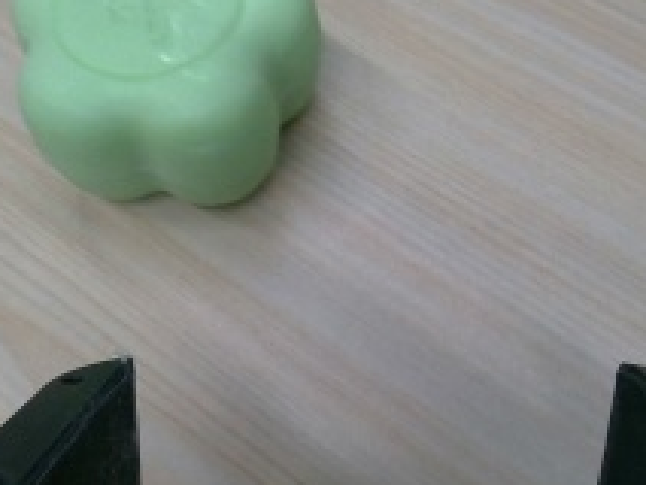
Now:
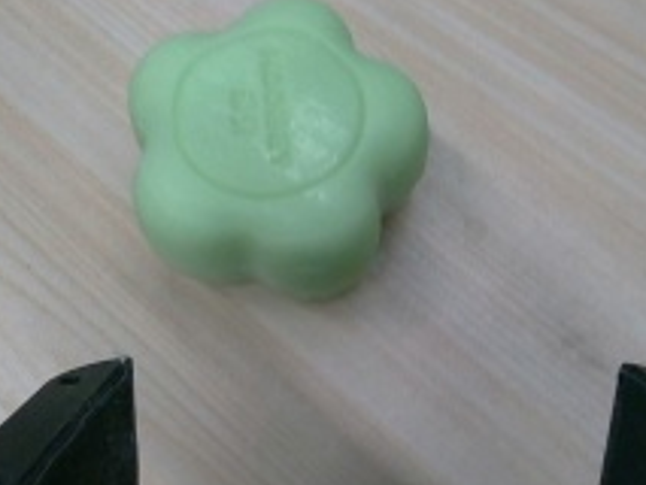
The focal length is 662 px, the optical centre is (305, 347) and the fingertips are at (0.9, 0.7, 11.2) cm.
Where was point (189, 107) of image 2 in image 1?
out of view
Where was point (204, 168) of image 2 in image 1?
[85, 57]
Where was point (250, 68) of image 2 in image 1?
out of view
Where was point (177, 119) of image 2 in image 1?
[55, 13]
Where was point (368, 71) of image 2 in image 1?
out of view
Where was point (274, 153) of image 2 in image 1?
[154, 36]
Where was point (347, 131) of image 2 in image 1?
[226, 7]
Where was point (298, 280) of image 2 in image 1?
[195, 168]
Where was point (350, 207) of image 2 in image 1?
[236, 82]
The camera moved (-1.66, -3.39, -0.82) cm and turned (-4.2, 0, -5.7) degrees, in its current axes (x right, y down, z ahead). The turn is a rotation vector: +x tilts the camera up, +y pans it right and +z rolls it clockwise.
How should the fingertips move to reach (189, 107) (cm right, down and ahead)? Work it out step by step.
Same point in image 1: out of view, so can't triangulate
Depth ≈ 13.5 cm
Right of the camera = (x - centre x) · depth / focal length = (189 - 305) · 13.5 / 662 = -2.4 cm
Down from the camera = (y - centre y) · depth / focal length = (107 - 347) · 13.5 / 662 = -4.9 cm
Offset = (right, down, depth) - fingertips = (-2.4, -4.9, 13.5) - (0.9, 0.7, 11.2) = (-3.3, -5.6, 2.3) cm
Would the fingertips close on that exact spot? no
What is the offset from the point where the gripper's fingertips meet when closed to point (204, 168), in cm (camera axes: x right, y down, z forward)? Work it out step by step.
Same point in image 1: (85, 57)
Lens distortion: small
Corrected for the turn = (85, 57) rotated by (4.2, 0, 5.7) degrees = (110, -24)
Disparity in y = -24 - 168 = -192 px
Pixels from centre = -24 - 347 = -371 px
Depth = (focal length · move down - pixels from centre · move ahead) / disparity = (662 · (-3.39) - (-371) · (-0.82)) / (-192) = (-2244.18 - 304.22) / (-192) = -2548.4 / (-192) = 13.3 cm
Right of the camera = (x - centre x) · depth / focal length = (204 - 305) · 13.3 / 662 = -2.0 cm
Down from the camera = (y - centre y) · depth / focal length = (168 - 347) · 13.3 / 662 = -3.6 cm
Offset = (right, down, depth) - fingertips = (-2.0, -3.6, 13.3) - (0.9, 0.7, 11.2) = (-2.9, -4.3, 2.1) cm
Would the fingertips close on that exact spot? no
